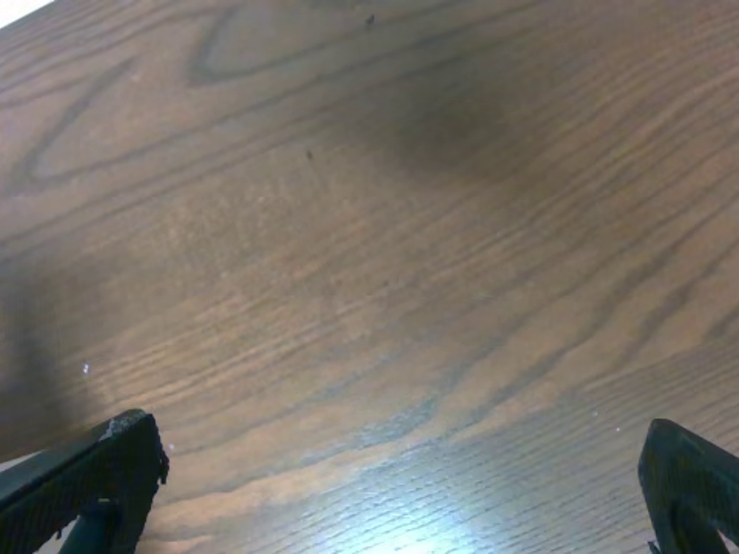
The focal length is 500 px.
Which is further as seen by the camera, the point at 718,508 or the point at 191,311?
the point at 191,311

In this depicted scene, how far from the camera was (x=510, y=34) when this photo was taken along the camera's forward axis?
275 mm

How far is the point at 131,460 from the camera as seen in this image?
0.089 metres

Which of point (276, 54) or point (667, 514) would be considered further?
point (276, 54)

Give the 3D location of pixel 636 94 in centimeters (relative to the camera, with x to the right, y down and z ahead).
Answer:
(14.4, -9.8, 25.9)

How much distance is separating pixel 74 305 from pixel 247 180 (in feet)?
0.429

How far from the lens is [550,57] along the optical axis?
10.62 inches

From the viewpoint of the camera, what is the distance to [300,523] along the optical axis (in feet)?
0.894

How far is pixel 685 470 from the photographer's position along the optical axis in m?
0.079

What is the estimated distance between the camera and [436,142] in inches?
10.94

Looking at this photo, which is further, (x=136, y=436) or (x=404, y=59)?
(x=404, y=59)

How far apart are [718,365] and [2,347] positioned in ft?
1.338

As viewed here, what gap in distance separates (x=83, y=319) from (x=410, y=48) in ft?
0.827

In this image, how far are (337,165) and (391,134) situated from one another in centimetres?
3.5

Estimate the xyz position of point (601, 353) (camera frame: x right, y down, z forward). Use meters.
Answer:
(0.119, 0.039, 0.251)

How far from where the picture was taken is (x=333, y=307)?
28.0 cm

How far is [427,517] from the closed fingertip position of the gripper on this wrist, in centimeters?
19.1

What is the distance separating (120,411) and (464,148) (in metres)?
0.249

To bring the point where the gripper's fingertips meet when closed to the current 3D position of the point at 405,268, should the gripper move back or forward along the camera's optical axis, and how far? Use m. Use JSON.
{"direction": "forward", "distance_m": 0.180}

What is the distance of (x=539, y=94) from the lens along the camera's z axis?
26.9 centimetres

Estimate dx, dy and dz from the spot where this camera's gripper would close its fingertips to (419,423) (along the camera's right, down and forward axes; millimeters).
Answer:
(22, 44, 170)

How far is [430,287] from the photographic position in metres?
0.271

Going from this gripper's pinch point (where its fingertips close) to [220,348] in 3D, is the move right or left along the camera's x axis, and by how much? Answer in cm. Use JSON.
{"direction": "left", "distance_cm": 8.9}

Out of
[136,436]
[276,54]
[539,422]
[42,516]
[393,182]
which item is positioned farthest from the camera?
[276,54]

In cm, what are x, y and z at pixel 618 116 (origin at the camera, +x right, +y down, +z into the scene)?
(13.4, -8.6, 26.0)

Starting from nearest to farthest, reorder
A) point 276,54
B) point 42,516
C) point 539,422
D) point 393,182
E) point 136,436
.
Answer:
point 42,516 → point 136,436 → point 539,422 → point 393,182 → point 276,54

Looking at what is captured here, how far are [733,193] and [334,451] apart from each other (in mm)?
249
